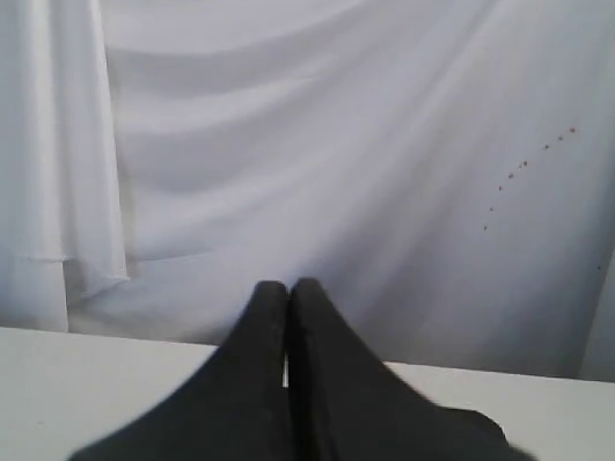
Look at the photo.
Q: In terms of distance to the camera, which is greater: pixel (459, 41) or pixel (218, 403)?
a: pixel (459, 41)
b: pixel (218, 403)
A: a: pixel (459, 41)
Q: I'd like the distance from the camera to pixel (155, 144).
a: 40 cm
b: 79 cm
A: b: 79 cm
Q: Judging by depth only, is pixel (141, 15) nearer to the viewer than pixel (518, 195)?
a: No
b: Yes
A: b: Yes
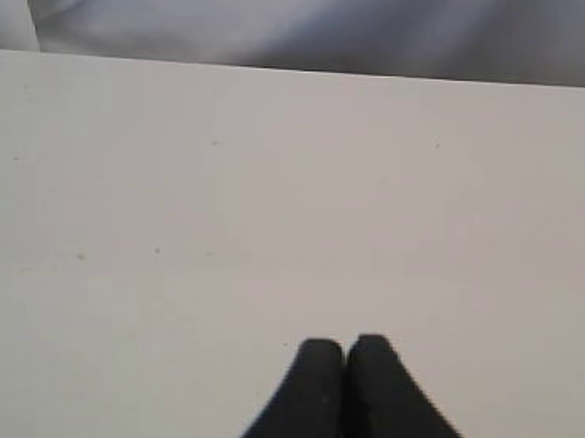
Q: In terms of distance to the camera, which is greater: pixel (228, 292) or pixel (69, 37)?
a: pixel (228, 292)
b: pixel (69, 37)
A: b: pixel (69, 37)
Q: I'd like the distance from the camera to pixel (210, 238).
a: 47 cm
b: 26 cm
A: a: 47 cm
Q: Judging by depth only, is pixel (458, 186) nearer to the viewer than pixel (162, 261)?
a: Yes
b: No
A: b: No
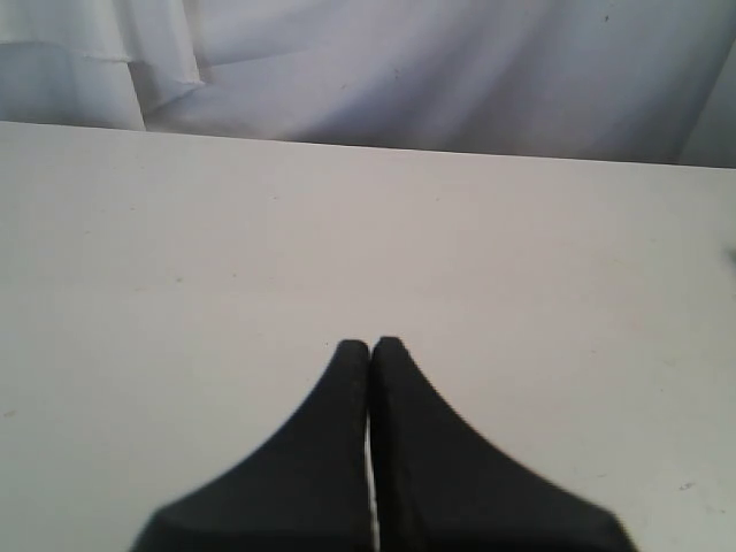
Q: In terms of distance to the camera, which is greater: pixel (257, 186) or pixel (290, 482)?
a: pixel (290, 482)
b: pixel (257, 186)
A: b: pixel (257, 186)
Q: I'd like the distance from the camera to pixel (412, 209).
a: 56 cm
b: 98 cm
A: a: 56 cm
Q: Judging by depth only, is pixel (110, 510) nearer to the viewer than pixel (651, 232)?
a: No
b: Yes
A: b: Yes
